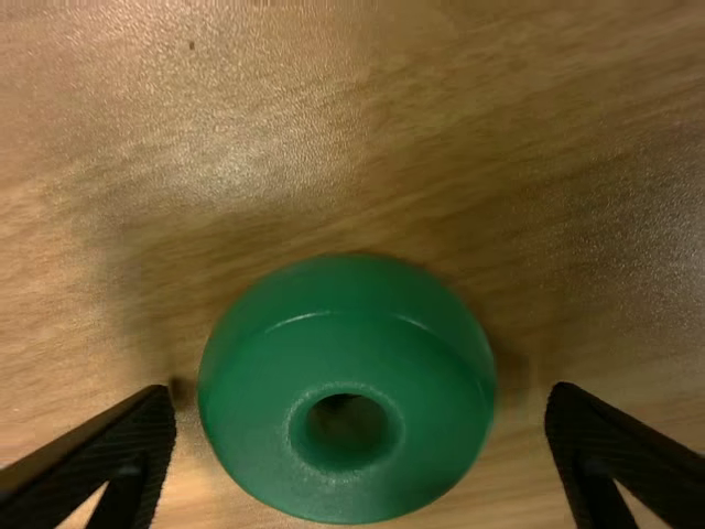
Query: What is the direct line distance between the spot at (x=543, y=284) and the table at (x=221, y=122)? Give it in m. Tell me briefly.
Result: The distance is about 0.070 meters.
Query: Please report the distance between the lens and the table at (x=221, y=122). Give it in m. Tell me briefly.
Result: Looks like 0.075 meters.
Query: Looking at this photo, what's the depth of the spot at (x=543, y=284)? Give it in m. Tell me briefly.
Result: Looks like 0.089 meters.
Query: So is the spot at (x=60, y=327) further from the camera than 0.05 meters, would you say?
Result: Yes.
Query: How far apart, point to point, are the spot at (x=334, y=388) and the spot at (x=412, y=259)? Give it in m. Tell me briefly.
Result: 0.029 meters
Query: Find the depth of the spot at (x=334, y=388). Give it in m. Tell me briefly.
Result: 0.074 meters, roughly.
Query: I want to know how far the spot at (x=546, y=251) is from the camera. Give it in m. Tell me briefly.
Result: The spot at (x=546, y=251) sits about 0.086 meters away.
